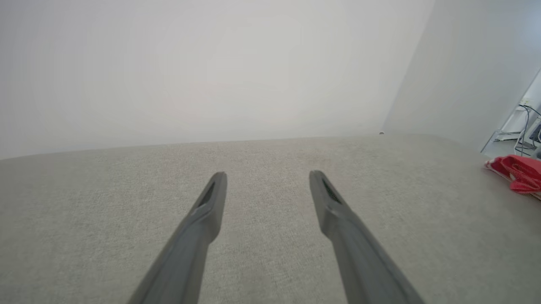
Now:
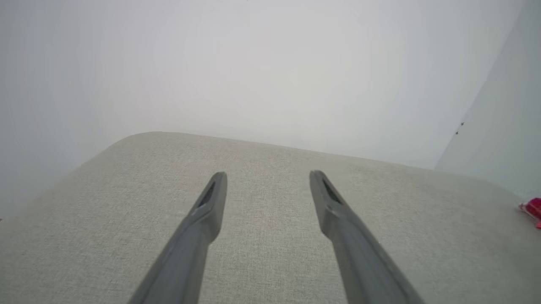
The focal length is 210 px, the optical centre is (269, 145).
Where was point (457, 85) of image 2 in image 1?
[400, 33]
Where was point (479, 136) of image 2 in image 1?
[419, 88]
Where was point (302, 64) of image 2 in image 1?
[211, 19]
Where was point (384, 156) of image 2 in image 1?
[332, 126]
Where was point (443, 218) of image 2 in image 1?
[433, 216]
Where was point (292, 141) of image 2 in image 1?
[222, 129]
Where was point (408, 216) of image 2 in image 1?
[396, 232]
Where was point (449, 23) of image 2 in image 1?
out of view
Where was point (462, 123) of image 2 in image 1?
[405, 77]
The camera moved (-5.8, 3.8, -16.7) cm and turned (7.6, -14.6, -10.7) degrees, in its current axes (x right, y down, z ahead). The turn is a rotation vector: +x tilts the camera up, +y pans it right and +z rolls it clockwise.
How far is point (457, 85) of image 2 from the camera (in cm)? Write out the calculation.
Same point in image 1: (400, 33)
Lens distortion: too large to triangulate
Depth by eye ≈ 67.1 cm
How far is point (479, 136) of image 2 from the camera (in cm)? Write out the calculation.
Same point in image 1: (419, 88)
Lens distortion: too large to triangulate
Depth by eye ≈ 75.7 cm
